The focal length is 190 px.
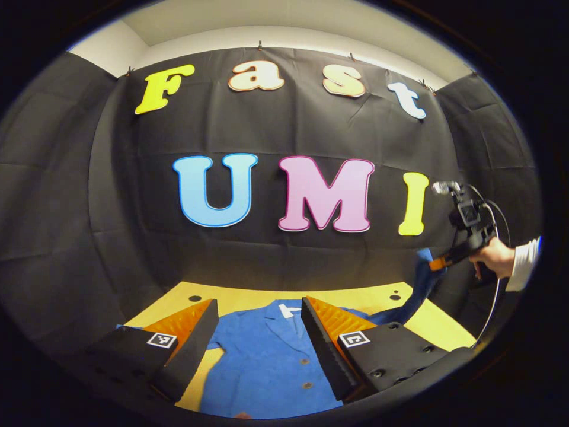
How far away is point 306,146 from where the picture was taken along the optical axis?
64.7cm

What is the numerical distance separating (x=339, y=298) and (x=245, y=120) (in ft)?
2.941

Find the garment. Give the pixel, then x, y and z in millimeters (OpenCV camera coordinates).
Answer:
[268, 362], at (-23, 436, 344)

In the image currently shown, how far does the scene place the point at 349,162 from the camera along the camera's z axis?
2.164ft

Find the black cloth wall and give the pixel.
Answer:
(57, 208)

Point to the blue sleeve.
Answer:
(420, 285)

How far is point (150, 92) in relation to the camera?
53.5cm

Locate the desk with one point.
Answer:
[434, 323]

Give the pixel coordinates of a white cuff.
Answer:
(525, 264)

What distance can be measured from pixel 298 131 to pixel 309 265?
595 mm

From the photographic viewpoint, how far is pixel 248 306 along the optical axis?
650 millimetres

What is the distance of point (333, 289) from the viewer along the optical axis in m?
0.778

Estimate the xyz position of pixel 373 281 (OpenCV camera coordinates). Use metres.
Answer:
(0.420, 0.346, 0.751)

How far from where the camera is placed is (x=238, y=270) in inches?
29.29

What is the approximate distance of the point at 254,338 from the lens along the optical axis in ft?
1.466

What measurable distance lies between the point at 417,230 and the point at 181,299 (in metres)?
1.073

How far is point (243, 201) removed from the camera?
66.9 cm

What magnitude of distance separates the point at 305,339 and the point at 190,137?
0.886 meters

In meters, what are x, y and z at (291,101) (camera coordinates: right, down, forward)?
(0.045, -0.489, 0.613)
